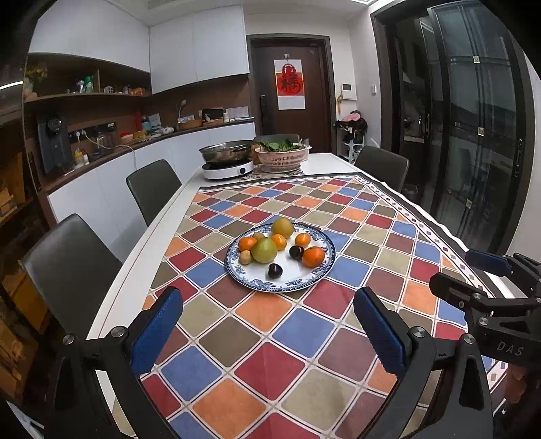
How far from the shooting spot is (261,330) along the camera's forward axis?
277mm

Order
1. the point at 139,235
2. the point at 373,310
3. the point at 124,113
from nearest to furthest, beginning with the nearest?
1. the point at 373,310
2. the point at 139,235
3. the point at 124,113

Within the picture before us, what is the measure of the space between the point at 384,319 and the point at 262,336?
0.751 ft

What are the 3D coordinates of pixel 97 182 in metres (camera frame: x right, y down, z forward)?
(-0.915, -0.256, 0.818)

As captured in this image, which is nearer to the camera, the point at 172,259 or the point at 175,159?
the point at 172,259

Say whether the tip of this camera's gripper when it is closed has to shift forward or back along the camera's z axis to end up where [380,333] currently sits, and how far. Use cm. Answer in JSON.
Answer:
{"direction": "back", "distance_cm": 5.5}

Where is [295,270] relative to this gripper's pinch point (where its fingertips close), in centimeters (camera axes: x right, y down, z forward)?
(5.0, 4.0, 24.4)

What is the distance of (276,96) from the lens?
6.863 ft

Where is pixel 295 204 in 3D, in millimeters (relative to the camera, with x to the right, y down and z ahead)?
(83, -78, 627)

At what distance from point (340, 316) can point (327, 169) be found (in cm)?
80.5

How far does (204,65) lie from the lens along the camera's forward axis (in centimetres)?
145.1

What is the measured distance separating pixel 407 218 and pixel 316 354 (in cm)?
47.5

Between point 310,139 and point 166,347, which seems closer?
point 166,347

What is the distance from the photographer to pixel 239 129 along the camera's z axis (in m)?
1.864

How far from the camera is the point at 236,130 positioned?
6.116 ft

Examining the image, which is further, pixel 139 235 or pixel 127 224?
pixel 139 235

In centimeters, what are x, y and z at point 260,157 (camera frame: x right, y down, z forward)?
(-3.5, -32.6, 89.6)

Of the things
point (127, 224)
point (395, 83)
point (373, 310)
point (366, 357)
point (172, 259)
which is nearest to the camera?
point (373, 310)

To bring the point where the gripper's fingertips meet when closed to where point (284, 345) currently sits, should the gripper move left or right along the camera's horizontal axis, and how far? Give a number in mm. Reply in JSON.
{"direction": "right", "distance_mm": 22}

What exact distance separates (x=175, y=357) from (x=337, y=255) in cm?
34.5

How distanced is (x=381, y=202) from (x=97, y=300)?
1.068 m

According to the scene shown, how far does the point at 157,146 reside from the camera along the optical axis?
1534 mm

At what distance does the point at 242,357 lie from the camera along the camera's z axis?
0.784 feet

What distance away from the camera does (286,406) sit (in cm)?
17.5

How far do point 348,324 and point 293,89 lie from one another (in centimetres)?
255.1

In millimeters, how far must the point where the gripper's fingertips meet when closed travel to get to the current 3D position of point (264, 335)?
180

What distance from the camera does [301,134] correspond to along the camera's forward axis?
7.731 ft
